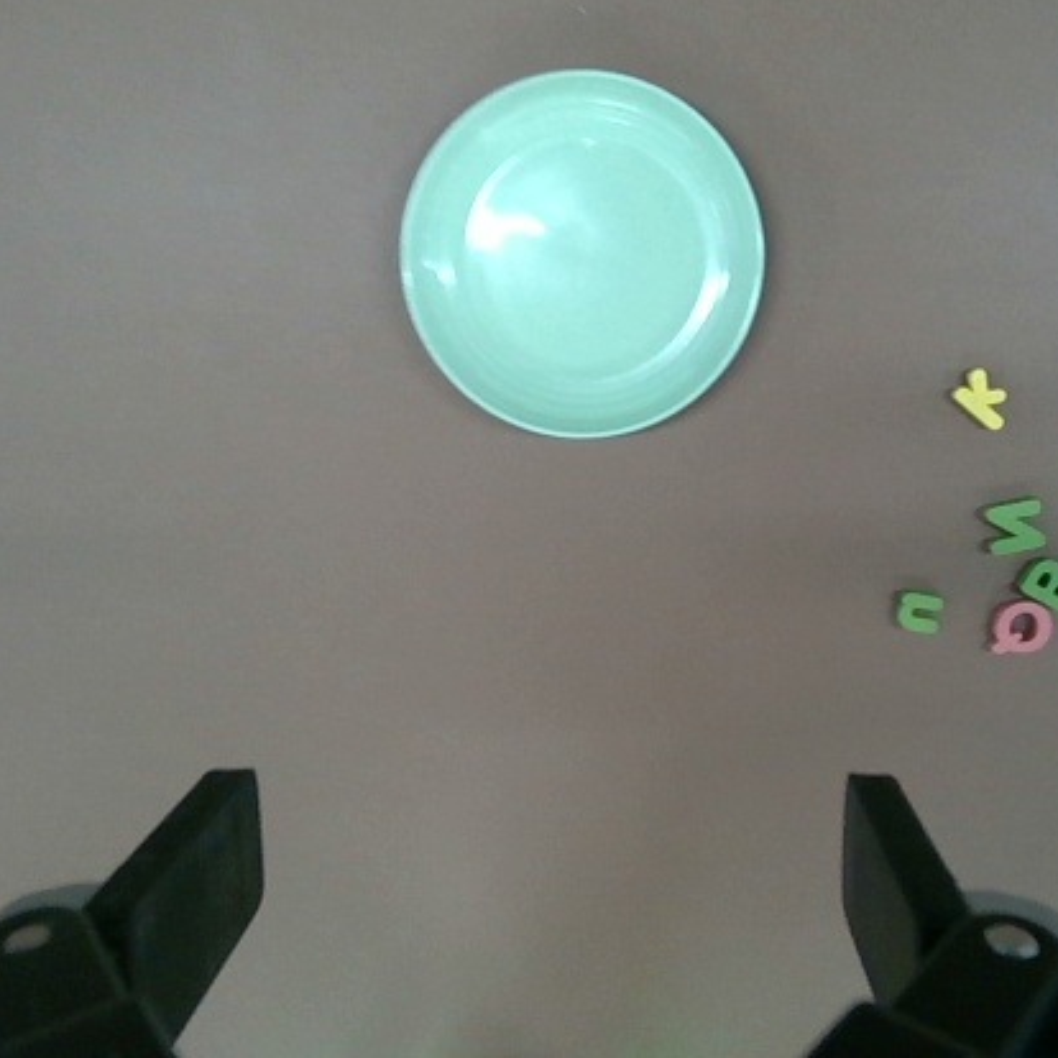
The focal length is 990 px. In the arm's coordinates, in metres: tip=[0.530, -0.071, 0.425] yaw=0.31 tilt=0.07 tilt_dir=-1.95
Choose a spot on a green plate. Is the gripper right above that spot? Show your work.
Green plate: pixel (581, 226)
Where the gripper would land: (627, 459)
Error right in the picture ≈ -0.024 m
Error up in the picture ≈ 0.136 m
Picture right, in the arm's axes = (cos(yaw), sin(yaw)) = (cos(0.31), sin(0.31)) = (0.952, 0.305)
Picture up, in the arm's axes = (-sin(yaw), cos(yaw)) = (-0.305, 0.952)
Move = error right × picture right + error up × picture up = -0.024 × (0.952, 0.305) + 0.136 × (-0.305, 0.952) = (-0.064, 0.122) m
Target = tip + move = (0.530, -0.071) + (-0.064, 0.122) = (0.466, 0.051) m
Distance to move = √((-0.064)² + 0.122²) = 0.138 m
Lined up (within 0.02 m)? 0.138 ≥ 0.02, so no
